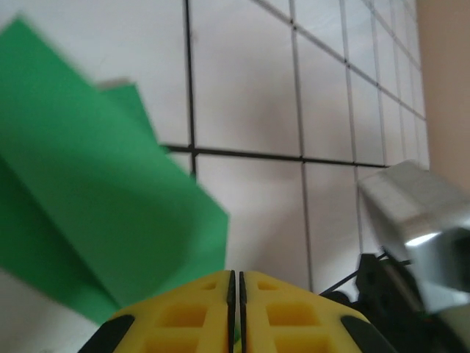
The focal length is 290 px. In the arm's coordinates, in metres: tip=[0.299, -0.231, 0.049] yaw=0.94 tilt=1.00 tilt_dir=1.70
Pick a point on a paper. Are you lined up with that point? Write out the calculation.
Paper: at (96, 198)
Going straight down, the gripper lands at: (165, 270)
Offset right in the image ≈ -0.034 m
Offset up in the image ≈ 0.027 m
Image right, in the arm's axes = (cos(yaw), sin(yaw)) = (cos(0.94), sin(0.94)) = (0.590, 0.808)
Image up, in the arm's axes = (-sin(yaw), cos(yaw)) = (-0.808, 0.590)
Move = offset right · image right + offset up · image up = -0.034 · (0.590, 0.808) + 0.027 · (-0.808, 0.590) = (-0.042, -0.012) m
Target = tip + move = (0.299, -0.231) + (-0.042, -0.012) = (0.257, -0.243) m
Distance to move = √((-0.042)² + (-0.012)²) = 0.044 m
Lined up (within 0.02 m)? 0.044 ≥ 0.02, so no
